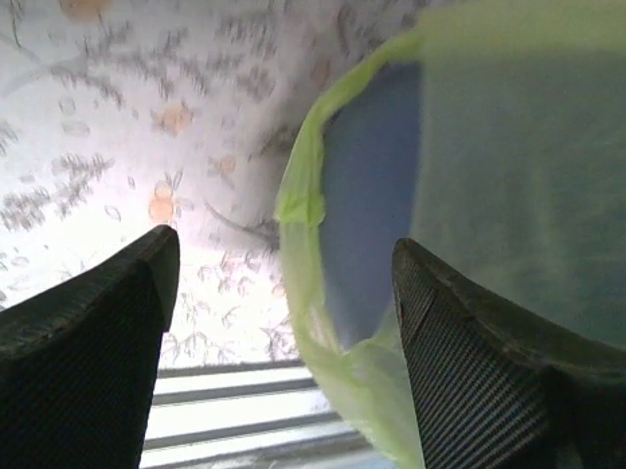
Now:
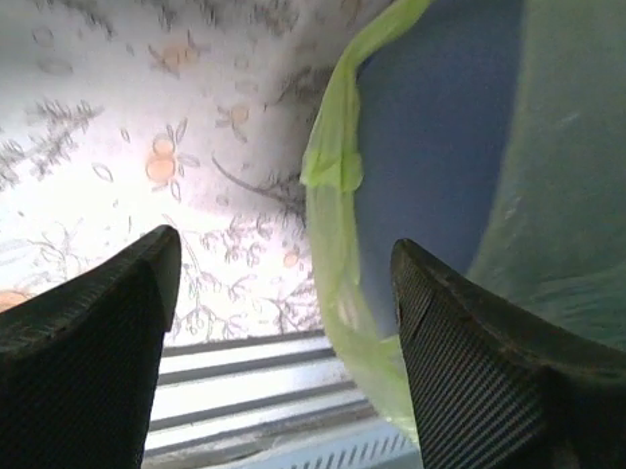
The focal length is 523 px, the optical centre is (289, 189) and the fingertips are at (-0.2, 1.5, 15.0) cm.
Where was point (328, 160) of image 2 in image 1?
[297, 200]
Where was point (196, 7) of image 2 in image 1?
[189, 79]
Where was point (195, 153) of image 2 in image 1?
[190, 198]
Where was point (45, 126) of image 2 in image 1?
[67, 176]
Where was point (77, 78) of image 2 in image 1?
[93, 137]
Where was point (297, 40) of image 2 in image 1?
[275, 103]
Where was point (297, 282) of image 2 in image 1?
[285, 313]
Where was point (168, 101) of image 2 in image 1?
[167, 155]
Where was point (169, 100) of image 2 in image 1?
[168, 154]
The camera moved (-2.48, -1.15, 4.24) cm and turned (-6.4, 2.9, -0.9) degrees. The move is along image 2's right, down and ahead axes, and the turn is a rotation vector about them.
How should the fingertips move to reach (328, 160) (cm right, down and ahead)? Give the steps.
In image 1: (297, 200)
Lens distortion: small
Corrected for the turn = (297, 200) rotated by (6.4, -2.9, 0.9) degrees = (271, 141)
Shift in x = 271 - 328 = -57 px
Pixels from centre = 271 - 289 = -18 px
Depth = (focal length · move right - pixels from centre · move ahead) / shift = (523 · (-2.48) - (-18) · 4.24) / (-57) = (-1297.04 - (-76.32)) / (-57) = -1220.72 / (-57) = 21.4 cm
Right of the camera = (x - centre x) · depth / focal length = (328 - 289) · 21.4 / 523 = 1.6 cm
Down from the camera = (y - centre y) · depth / focal length = (160 - 189) · 21.4 / 523 = -1.2 cm
Offset = (right, down, depth) - fingertips = (1.6, -1.2, 21.4) - (-0.2, 1.5, 15.0) = (1.8, -2.7, 6.4) cm
Is that point where the fingertips would close? no
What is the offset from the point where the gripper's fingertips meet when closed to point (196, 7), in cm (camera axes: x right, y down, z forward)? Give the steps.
In image 1: (189, 79)
Lens distortion: small
Corrected for the turn = (189, 79) rotated by (6.4, -2.9, 0.9) degrees = (160, 13)
Shift in x = 160 - 196 = -36 px
Pixels from centre = 160 - 289 = -129 px
Depth = (focal length · move right - pixels from centre · move ahead) / shift = (523 · (-2.48) - (-129) · 4.24) / (-36) = (-1297.04 - (-546.96)) / (-36) = -750.08 / (-36) = 20.8 cm
Right of the camera = (x - centre x) · depth / focal length = (196 - 289) · 20.8 / 523 = -3.7 cm
Down from the camera = (y - centre y) · depth / focal length = (7 - 189) · 20.8 / 523 = -7.2 cm
Offset = (right, down, depth) - fingertips = (-3.7, -7.2, 20.8) - (-0.2, 1.5, 15.0) = (-3.5, -8.7, 5.8) cm
Is that point where the fingertips would close? no
